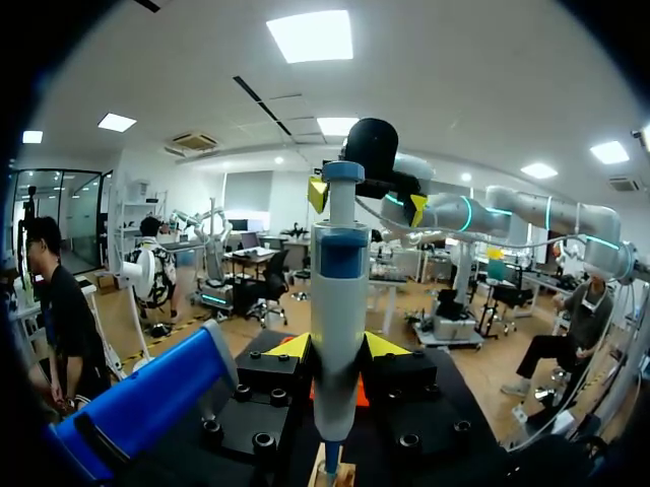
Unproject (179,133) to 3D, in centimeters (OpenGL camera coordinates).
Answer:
(-258.5, 200.8, -245.7)

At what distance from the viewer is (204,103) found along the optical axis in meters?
1.801

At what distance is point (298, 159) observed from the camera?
4.240m

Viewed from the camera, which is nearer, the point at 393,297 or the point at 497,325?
the point at 393,297

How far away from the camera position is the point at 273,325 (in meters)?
2.264

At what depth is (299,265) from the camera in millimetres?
4100

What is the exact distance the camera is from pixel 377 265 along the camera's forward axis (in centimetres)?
195.3

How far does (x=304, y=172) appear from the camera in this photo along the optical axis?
511.6 cm

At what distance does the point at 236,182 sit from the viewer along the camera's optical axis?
5357 mm

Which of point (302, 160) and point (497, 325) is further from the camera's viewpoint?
point (302, 160)

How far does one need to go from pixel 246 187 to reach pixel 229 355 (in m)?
5.908

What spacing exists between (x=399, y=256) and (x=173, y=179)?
569.1 centimetres

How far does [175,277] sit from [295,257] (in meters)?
2.501

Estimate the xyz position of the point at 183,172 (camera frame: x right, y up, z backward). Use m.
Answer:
(-3.730, 1.999, -4.071)

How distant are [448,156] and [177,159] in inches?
229.85

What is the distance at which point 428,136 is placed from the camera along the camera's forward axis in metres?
2.670

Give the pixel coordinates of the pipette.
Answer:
(340, 304)

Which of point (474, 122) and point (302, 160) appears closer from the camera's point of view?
point (474, 122)
